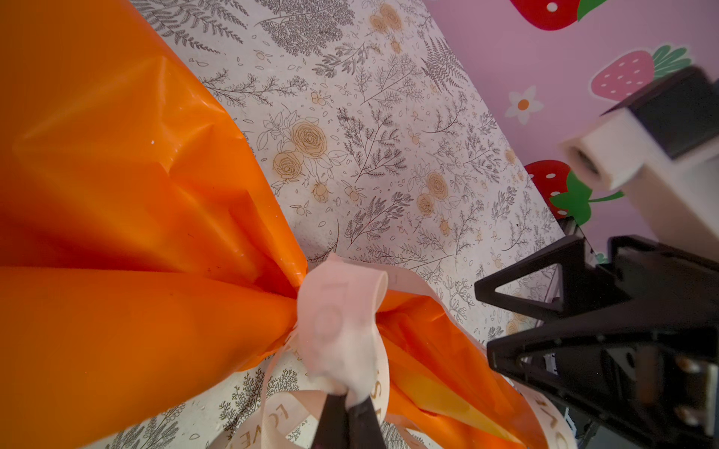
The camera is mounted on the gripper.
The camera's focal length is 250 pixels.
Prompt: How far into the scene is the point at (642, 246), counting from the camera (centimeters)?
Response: 15.4

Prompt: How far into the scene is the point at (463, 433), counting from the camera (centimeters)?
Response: 14.0

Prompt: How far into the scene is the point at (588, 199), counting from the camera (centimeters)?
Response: 48.9

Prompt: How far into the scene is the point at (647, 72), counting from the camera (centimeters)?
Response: 36.7

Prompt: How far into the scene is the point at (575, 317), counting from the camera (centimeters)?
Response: 11.7

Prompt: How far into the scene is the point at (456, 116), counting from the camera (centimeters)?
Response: 40.8

